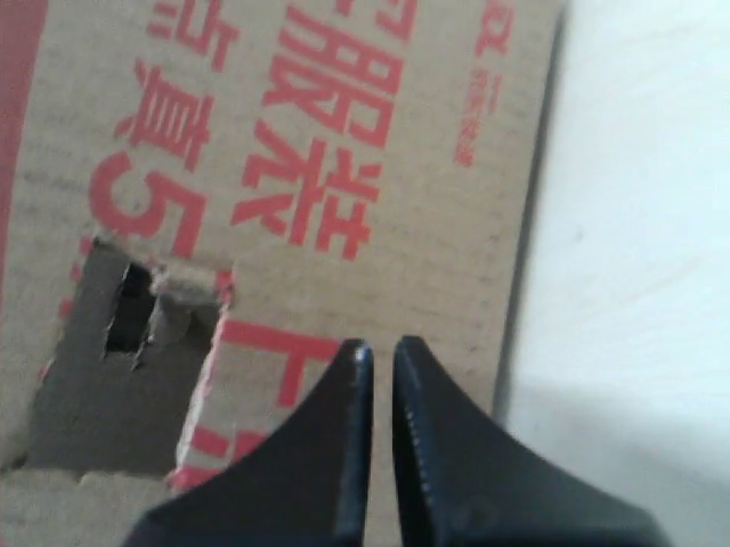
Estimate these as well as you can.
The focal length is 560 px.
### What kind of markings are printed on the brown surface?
It has large red Chinese characters and a red number 5 printed on it.

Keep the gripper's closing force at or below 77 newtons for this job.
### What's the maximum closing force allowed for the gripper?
77 newtons

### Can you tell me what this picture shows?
A dark two-fingered gripper is over a piece of brown cardboard with red printing and a torn opening, next to a plain white surface.

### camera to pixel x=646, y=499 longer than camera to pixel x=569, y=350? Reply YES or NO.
NO

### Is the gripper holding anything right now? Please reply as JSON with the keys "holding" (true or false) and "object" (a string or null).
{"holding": false, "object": null}

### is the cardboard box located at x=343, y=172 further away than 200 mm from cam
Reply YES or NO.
NO

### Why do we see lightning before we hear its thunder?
Light travels much faster through air than sound does.

